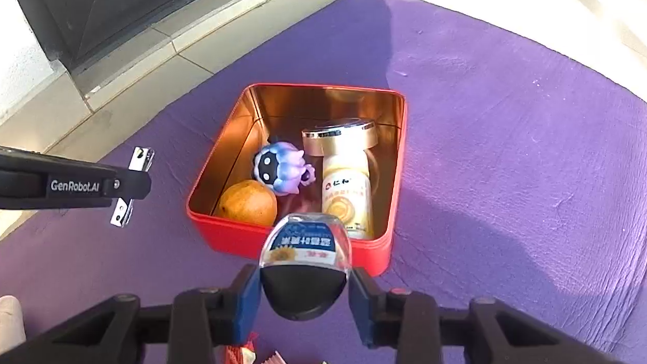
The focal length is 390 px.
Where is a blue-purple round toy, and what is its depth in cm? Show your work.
Pixel: (281, 169)
Endpoints: (265, 146), (299, 192)
Apparent size = √((299 − 265)² + (192 − 146)²) = 57 px
Real size ≈ 5.2 cm
Distance from the camera = focal length × real size / apparent size = 390 × 5.2 / 57 = 35.6 cm
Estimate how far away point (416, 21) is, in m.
0.562
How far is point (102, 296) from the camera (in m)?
0.346
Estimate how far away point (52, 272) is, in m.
0.370
